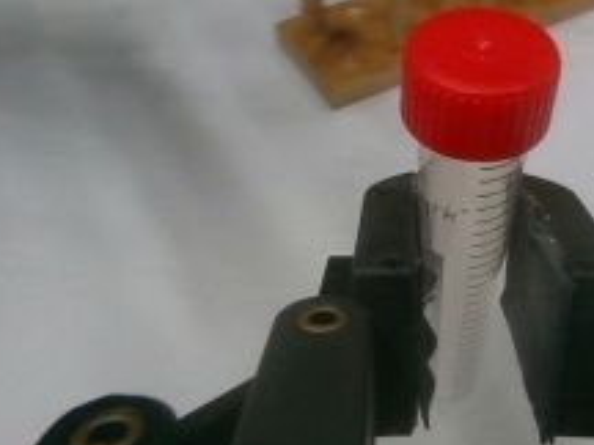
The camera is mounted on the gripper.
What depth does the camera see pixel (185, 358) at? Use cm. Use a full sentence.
In camera coordinates, pixel (185, 358) has a depth of 23.2 cm.
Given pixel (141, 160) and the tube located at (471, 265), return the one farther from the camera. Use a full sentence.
In this photo, of pixel (141, 160) and the tube located at (471, 265), the more distant one is pixel (141, 160).
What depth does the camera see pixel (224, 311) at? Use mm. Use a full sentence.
The estimated depth of pixel (224, 311) from the camera is 243 mm.
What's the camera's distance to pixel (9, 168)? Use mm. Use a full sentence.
In this image, the depth of pixel (9, 168) is roughly 305 mm.
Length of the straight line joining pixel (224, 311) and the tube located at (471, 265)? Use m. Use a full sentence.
Pixel (224, 311) and the tube located at (471, 265) are 0.166 m apart.
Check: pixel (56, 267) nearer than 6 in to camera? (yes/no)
no
